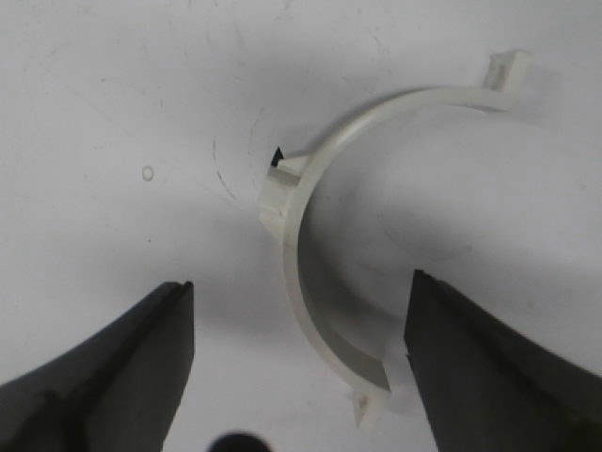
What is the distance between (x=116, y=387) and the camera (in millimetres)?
77

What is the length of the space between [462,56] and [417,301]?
0.102 m

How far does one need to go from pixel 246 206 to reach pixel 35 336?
0.348 feet

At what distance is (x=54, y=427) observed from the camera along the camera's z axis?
6.2 centimetres

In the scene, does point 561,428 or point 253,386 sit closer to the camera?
point 561,428

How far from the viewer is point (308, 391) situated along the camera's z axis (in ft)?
0.658

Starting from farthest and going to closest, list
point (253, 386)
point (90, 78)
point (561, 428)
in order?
point (253, 386) > point (90, 78) > point (561, 428)

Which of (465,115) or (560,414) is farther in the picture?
(465,115)

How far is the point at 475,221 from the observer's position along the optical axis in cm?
18.8

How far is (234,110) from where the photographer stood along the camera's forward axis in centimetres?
18.0

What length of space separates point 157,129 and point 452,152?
117 millimetres

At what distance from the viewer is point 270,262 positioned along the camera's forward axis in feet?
0.624

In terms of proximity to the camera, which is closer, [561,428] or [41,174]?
[561,428]

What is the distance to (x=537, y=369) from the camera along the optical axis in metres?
0.076

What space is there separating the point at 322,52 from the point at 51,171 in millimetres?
116

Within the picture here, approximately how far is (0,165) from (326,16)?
14.0 cm

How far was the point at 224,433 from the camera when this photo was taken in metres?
0.204

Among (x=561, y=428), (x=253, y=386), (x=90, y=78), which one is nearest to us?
(x=561, y=428)

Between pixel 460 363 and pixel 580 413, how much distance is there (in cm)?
3.3

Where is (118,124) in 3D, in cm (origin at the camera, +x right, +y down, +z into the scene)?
(-7.1, -3.1, 18.1)

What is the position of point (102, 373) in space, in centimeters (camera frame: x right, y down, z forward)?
(-3.2, 2.7, 7.5)

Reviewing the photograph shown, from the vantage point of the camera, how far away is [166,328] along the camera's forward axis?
0.102 m

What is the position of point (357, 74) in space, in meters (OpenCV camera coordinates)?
(0.022, -0.050, 0.178)
